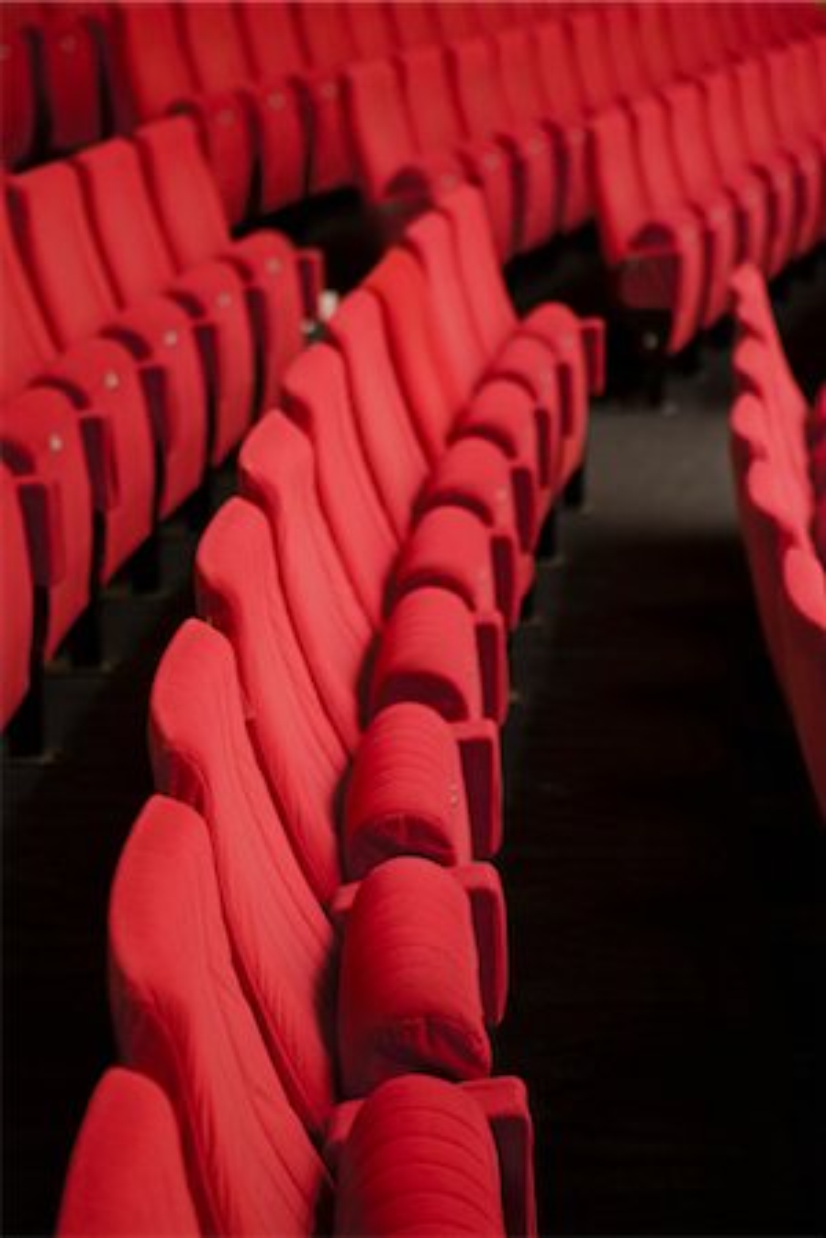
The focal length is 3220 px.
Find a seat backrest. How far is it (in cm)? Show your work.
Location: (249, 862)
Endpoints: (183, 625), (320, 1126)
Size in the image = sqrt((320 - 183)**2 + (1126 - 625)**2) = 519 px
Physical size ~ 73.6 cm
Depth = focal length * physical size / size in the image = 3220 * 73.6 / 519 = 456.6 cm
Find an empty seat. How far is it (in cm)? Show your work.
Location: (312, 939)
Endpoints: (158, 669), (450, 1077)
Size in the image = sqrt((450 - 158)**2 + (1077 - 669)**2) = 502 px
Physical size ~ 71.7 cm
Depth = focal length * physical size / size in the image = 3220 * 71.7 / 502 = 459.9 cm
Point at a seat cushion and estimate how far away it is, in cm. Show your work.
Location: (408, 980)
Endpoints: (406, 1071), (411, 856)
Size in the image = sqrt((411 - 406)**2 + (1071 - 856)**2) = 215 px
Physical size ~ 30.7 cm
Depth = focal length * physical size / size in the image = 3220 * 30.7 / 215 = 459.8 cm
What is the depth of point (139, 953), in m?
3.783
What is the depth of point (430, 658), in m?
5.783
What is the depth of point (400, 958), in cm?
461.4
